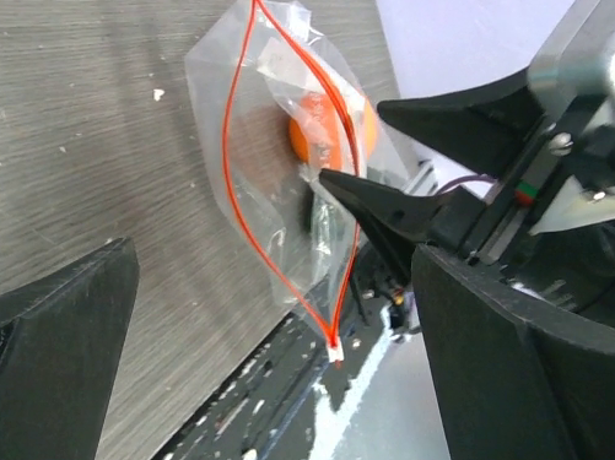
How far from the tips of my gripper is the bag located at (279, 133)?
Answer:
About 29 cm
